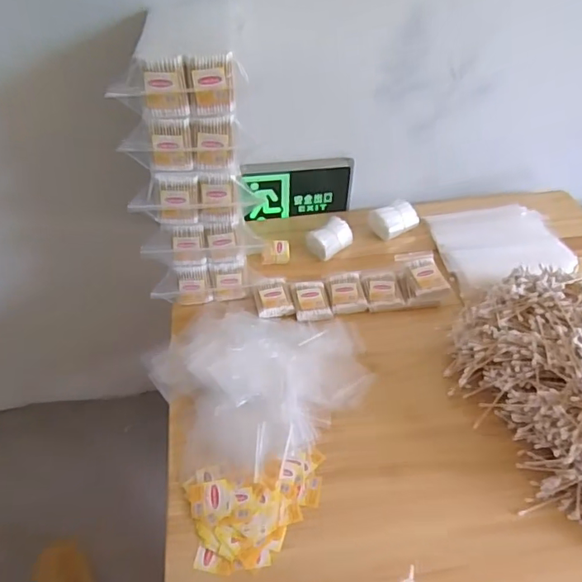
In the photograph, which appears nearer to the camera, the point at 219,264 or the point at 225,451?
the point at 225,451

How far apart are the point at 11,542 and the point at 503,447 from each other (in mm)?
1122

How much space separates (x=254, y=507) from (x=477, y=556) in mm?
249

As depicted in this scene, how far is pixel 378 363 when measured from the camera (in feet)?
2.397

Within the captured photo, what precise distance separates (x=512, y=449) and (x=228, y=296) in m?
0.450

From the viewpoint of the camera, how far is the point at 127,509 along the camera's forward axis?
52.20 inches

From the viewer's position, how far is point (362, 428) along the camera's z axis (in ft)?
2.197

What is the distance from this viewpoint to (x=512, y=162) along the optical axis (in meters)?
1.043

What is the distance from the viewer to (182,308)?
32.16 inches

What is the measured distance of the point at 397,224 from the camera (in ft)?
3.010

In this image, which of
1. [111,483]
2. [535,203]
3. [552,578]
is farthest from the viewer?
[111,483]

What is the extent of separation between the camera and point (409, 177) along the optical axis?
0.990 m

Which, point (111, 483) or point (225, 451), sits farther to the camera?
point (111, 483)

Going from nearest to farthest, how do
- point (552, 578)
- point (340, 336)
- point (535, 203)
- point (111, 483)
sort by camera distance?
point (552, 578)
point (340, 336)
point (535, 203)
point (111, 483)

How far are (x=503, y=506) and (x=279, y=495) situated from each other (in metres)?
0.254

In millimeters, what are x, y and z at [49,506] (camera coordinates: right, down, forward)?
(-592, 527, 1253)

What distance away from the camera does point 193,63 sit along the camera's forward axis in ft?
2.024

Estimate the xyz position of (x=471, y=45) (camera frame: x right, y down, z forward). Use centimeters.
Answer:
(29.7, -40.4, 87.8)

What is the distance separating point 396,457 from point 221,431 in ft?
0.719

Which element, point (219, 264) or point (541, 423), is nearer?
point (541, 423)

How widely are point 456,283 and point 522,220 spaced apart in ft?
0.767

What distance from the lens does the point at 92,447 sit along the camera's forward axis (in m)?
1.343

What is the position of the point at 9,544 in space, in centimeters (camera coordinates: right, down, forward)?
(-64.9, 58.4, 117.6)
